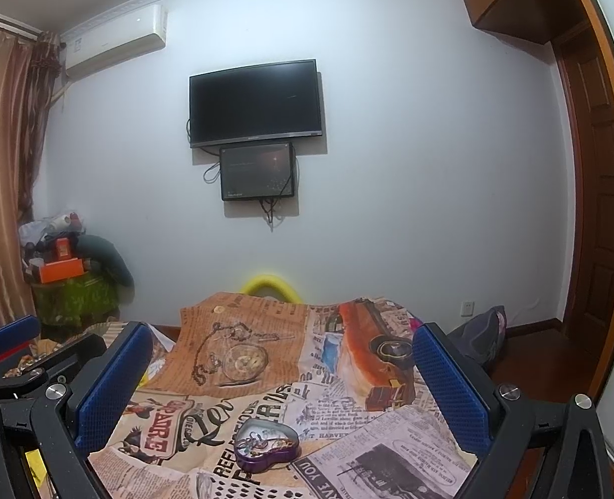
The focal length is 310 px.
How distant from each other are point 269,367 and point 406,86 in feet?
5.043

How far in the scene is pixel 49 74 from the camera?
139.9 cm

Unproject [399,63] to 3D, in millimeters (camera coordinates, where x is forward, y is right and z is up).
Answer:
(1444, 540, 1029)

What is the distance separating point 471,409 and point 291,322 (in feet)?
3.021

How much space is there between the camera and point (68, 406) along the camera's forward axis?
62 millimetres

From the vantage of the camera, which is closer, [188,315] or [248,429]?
[248,429]

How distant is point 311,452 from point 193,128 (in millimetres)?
1596

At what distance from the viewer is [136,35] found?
1.339 meters

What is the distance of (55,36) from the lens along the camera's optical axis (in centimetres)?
130.1

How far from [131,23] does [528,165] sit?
2656mm

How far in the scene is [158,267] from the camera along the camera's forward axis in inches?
68.01

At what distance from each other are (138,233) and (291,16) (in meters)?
1.619

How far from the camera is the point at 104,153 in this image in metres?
1.618

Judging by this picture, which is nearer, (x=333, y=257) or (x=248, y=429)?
(x=248, y=429)

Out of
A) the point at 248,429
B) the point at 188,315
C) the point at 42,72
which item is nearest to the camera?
the point at 248,429

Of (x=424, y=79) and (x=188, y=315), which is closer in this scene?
(x=188, y=315)

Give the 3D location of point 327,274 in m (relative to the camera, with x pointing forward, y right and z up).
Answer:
(1.688, 0.113, -0.138)

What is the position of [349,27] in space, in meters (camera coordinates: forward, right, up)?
(1.416, 0.276, 1.259)

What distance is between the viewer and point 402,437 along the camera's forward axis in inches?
16.25

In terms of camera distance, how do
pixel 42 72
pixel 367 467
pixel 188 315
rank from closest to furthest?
pixel 367 467 < pixel 188 315 < pixel 42 72

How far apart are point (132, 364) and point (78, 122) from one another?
2.327 metres

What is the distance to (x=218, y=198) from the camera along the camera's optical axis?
64.58 inches

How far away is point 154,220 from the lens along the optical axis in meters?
1.679
